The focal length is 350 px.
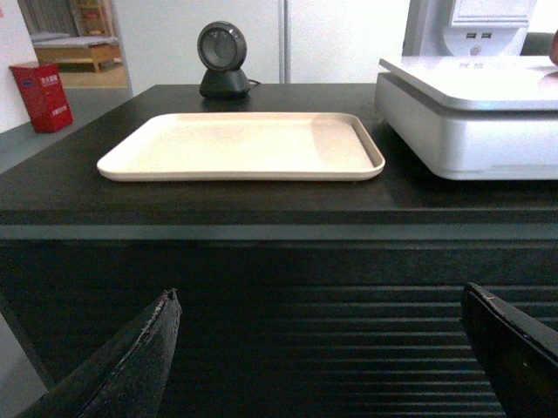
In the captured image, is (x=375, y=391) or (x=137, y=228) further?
(x=375, y=391)

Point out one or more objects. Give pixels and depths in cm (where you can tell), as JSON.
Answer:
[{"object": "black round scanner", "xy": [224, 59], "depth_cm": 66.1}, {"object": "white scale", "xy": [471, 122], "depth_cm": 29.7}, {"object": "beige flat tray", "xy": [245, 146], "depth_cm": 45.3}, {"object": "red box", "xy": [40, 97]}]

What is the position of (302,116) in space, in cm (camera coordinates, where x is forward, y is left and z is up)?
(53.7, -2.3, 15.4)

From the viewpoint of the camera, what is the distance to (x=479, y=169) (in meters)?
0.31

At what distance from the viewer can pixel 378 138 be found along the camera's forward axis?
1.571ft

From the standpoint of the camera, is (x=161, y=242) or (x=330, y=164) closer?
(x=161, y=242)

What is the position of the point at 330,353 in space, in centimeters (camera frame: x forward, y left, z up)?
(38.8, -4.6, -15.1)

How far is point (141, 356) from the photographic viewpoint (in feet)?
0.25

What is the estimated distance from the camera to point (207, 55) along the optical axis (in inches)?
26.01

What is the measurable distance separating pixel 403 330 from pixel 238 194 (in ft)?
0.74

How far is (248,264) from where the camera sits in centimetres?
33.4

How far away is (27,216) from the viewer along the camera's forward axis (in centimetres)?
32.1

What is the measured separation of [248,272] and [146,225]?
0.342 ft

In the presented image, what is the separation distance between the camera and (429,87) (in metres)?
0.34

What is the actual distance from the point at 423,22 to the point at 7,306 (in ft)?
2.31

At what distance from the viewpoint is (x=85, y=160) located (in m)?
0.42

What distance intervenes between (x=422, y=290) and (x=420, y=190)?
10.0cm

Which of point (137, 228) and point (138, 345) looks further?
point (137, 228)
